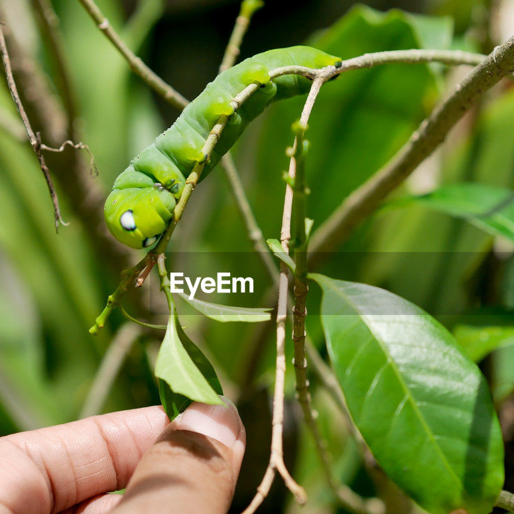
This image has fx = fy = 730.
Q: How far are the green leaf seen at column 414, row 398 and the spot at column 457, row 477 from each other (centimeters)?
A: 2.3 cm
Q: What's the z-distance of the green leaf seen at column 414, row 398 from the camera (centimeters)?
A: 19.5 cm
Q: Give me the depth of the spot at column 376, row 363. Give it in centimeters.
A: 19.8 cm
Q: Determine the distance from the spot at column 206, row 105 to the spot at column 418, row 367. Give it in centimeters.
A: 9.2 cm
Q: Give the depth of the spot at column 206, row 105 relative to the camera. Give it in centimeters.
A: 20.1 cm
